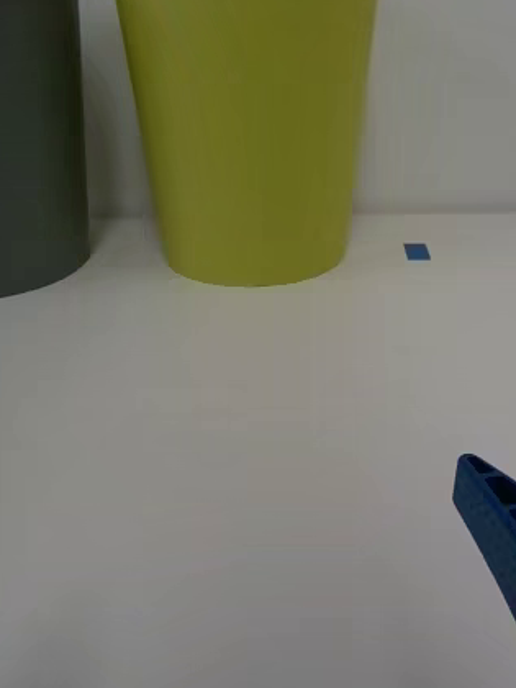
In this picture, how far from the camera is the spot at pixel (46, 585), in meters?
It's 0.255 meters away.
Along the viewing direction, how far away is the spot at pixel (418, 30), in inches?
I'd say 21.8 inches.
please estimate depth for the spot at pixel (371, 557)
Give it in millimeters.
Somewhere near 267 millimeters.
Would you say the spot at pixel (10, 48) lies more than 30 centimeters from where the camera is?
yes
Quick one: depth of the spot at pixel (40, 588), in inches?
About 10.0 inches from the camera.
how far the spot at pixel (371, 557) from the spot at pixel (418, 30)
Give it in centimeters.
Just about 47.2 centimeters.
